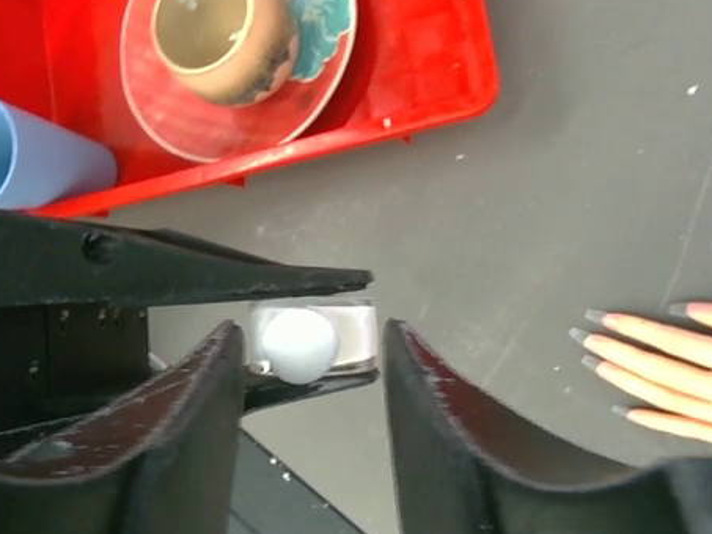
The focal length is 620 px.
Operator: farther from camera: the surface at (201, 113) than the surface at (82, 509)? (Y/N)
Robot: Y
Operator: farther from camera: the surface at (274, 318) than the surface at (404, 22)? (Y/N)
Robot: N
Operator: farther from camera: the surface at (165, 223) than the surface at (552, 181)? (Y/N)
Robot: Y
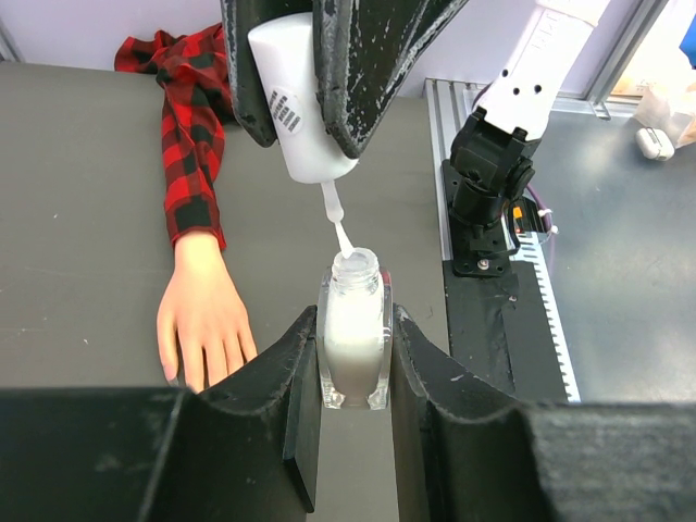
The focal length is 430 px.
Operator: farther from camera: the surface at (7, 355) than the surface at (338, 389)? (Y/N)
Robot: Y
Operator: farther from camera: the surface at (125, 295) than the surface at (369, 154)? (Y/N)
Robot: N
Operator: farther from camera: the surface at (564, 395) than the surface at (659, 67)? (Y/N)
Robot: N
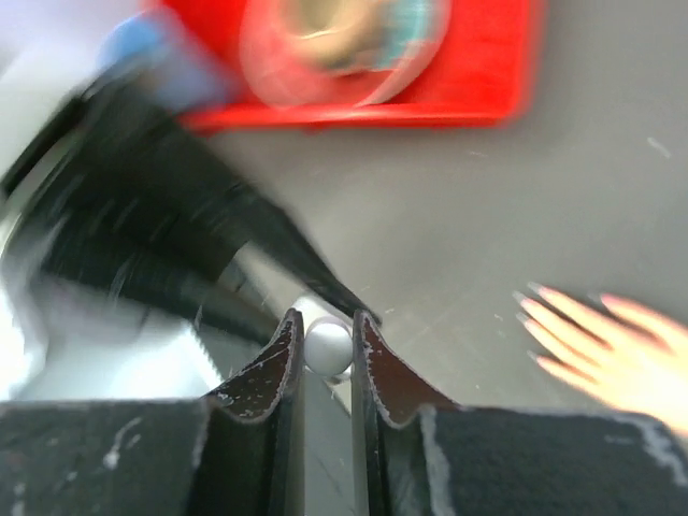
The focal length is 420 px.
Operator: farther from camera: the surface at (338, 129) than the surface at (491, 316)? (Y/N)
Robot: Y
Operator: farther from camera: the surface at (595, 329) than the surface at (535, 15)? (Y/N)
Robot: N
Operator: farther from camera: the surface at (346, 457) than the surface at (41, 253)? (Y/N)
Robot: Y
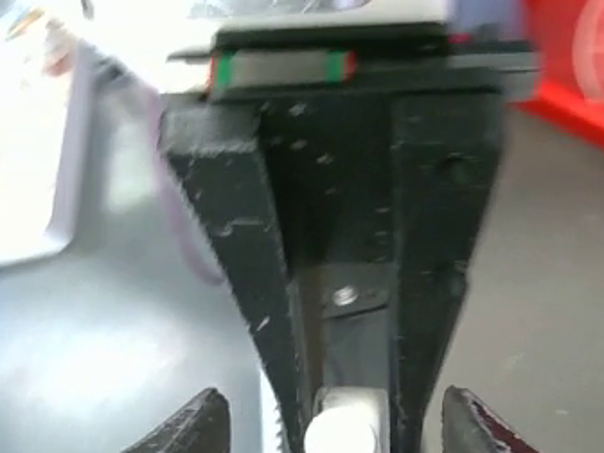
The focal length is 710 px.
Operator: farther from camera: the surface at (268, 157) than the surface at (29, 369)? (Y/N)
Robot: N
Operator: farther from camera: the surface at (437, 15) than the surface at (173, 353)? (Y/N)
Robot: N
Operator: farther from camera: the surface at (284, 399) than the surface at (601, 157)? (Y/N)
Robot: N
